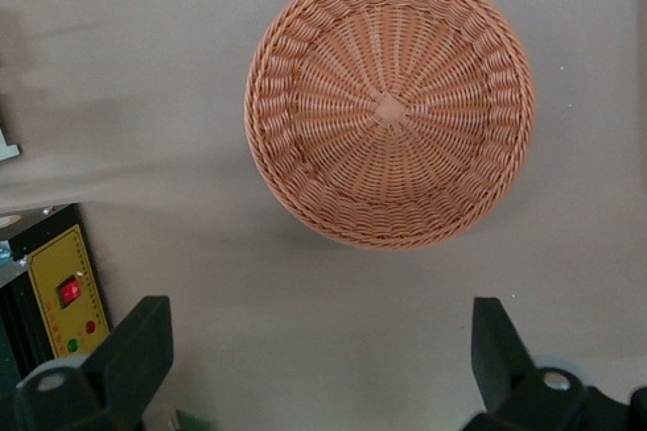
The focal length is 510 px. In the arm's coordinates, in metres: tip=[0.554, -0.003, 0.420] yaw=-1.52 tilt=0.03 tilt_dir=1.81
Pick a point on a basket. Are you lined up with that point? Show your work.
Basket: at (390, 106)
Where the gripper would land: (362, 125)
Offset right in the picture ≈ 0.030 m
Offset up in the picture ≈ 0.021 m
Picture right, in the arm's axes = (cos(yaw), sin(yaw)) = (cos(-1.52), sin(-1.52)) = (0.051, -0.999)
Picture up, in the arm's axes = (-sin(yaw), cos(yaw)) = (0.999, 0.051)
Move = offset right * picture right + offset up * picture up = 0.030 * (0.051, -0.999) + 0.021 * (0.999, 0.051) = (0.023, -0.029) m
New position = tip + move = (0.554, -0.003) + (0.023, -0.029) = (0.577, -0.032) m
Distance to move = sqrt(0.023^2 + (-0.029)^2) = 0.037 m
Lined up (within 0.02 m)? 0.037 >= 0.02, so no
